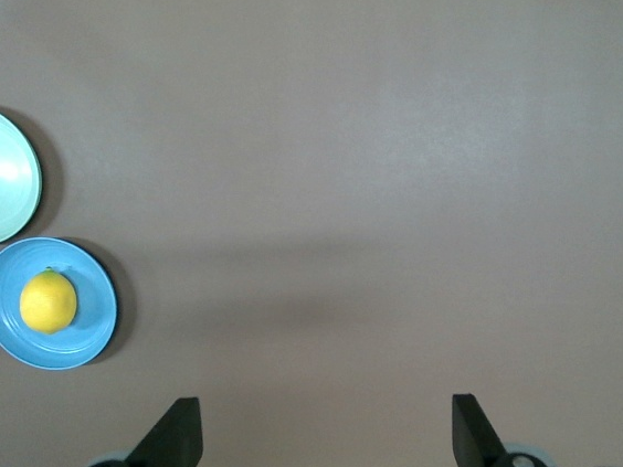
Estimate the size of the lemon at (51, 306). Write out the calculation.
True size ≈ 7.6 cm
Edge pixels: (27, 282), (69, 324)
Size in the image = √((69 - 27)² + (324 - 282)²) = 59 px
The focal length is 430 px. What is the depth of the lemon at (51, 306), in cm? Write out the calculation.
Distance = focal length × true size / size in the image = 430 × 7.6 / 59 = 55.4 cm
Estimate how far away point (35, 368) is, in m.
0.652
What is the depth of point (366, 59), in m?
0.573
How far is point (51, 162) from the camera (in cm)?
60.8
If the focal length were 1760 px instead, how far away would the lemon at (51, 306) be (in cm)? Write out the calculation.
Distance = focal length × true size / size in the image = 1760 × 7.6 / 59 = 226.7 cm
